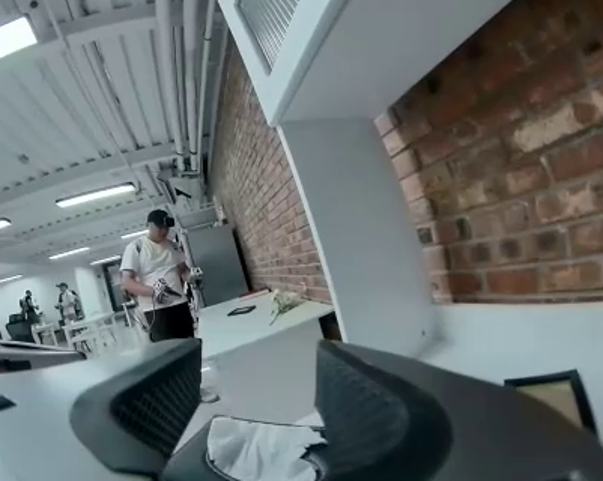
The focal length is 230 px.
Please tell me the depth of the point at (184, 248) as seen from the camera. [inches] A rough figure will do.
Roughly 83 in
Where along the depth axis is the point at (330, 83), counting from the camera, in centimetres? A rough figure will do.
Roughly 31 cm
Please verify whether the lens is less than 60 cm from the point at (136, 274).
No
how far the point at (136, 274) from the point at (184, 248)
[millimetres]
Roughly 814 mm
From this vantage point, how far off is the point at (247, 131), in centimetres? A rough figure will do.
Roughly 132 cm
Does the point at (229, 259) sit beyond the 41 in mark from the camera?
Yes
